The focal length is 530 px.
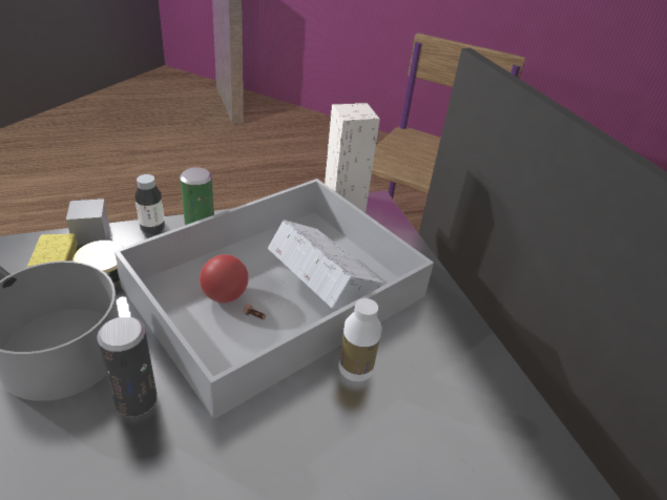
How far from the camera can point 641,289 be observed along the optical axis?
2.349 feet

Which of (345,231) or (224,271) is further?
(345,231)

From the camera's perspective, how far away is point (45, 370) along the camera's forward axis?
64.1cm

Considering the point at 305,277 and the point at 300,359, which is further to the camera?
the point at 305,277

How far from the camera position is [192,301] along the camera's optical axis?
2.736 feet

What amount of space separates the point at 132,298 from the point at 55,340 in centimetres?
12.1

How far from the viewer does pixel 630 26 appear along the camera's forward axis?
2389mm

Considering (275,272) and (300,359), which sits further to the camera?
(275,272)

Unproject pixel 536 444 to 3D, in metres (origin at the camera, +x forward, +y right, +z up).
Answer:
(0.699, 0.260, -0.250)

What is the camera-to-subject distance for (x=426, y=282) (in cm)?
87.3

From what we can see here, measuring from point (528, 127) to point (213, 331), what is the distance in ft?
1.960

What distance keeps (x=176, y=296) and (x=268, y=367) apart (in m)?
0.231

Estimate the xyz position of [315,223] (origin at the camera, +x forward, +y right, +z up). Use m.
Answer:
(1.028, -0.035, 0.052)

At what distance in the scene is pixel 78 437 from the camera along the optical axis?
2.111ft

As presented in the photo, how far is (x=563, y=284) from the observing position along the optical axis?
850 millimetres

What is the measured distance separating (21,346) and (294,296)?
1.318 ft

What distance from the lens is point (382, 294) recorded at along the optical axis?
2.615 feet
